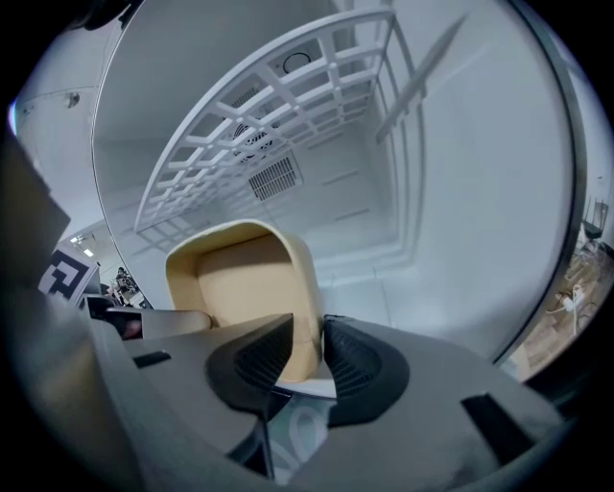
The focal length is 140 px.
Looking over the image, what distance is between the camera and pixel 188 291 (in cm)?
13.6

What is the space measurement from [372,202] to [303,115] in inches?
5.79

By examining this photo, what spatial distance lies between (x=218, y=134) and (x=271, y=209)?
0.567ft

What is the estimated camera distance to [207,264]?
0.140 metres

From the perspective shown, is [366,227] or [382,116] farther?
[366,227]

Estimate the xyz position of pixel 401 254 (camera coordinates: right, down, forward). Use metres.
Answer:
(0.138, 0.014, 0.190)

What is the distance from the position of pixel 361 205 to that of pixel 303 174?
0.328 ft

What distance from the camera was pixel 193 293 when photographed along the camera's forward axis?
0.455ft

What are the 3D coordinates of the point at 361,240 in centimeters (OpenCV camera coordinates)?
(8.9, -0.6, 23.0)

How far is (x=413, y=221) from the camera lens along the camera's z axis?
0.444 feet

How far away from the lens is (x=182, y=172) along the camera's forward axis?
0.103 m

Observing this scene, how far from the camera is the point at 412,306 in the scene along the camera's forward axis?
14.5 cm

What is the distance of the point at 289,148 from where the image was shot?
182 mm

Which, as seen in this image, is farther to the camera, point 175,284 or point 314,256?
point 314,256

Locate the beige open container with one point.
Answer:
(245, 288)

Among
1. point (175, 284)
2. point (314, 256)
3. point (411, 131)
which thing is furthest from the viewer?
point (314, 256)

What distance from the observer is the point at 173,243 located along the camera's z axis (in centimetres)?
20.2

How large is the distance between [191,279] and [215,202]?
197 millimetres
